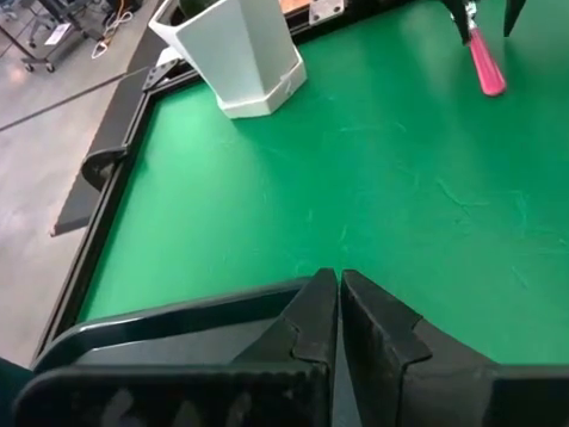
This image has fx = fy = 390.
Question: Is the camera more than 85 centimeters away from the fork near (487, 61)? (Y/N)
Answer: N.

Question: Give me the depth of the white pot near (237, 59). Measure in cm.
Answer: Roughly 43.9 centimeters.

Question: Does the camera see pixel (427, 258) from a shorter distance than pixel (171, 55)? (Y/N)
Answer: Y.

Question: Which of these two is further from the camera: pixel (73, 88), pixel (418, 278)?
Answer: Pixel (73, 88).

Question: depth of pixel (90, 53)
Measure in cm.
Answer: Roughly 390.5 centimeters.

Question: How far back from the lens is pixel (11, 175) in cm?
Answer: Roughly 302.3 centimeters.

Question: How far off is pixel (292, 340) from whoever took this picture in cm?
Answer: Roughly 6.4 centimeters.

